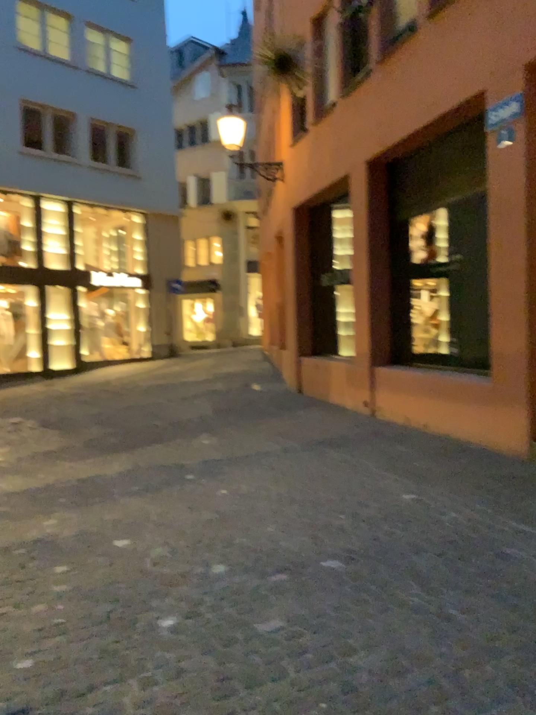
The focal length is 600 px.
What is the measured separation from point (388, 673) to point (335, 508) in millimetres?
1918

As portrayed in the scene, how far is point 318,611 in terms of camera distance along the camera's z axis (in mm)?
2680

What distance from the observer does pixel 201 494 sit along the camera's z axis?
473 centimetres

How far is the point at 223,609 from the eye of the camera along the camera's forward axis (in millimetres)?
2773

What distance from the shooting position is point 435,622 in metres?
2.51

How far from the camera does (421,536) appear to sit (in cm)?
347

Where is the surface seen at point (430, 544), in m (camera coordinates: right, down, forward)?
(0.91, 1.09, 3.35)

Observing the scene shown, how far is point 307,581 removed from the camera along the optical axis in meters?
3.00

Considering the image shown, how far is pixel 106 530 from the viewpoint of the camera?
161 inches

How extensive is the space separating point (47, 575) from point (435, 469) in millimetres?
3052

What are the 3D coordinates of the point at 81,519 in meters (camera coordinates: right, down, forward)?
(-1.37, 1.25, 4.40)

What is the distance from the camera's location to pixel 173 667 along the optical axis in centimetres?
234

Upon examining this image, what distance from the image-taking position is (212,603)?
2.84 metres

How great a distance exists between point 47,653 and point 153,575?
0.79 m

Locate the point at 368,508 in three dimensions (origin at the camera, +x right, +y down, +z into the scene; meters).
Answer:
(0.69, 1.07, 4.04)
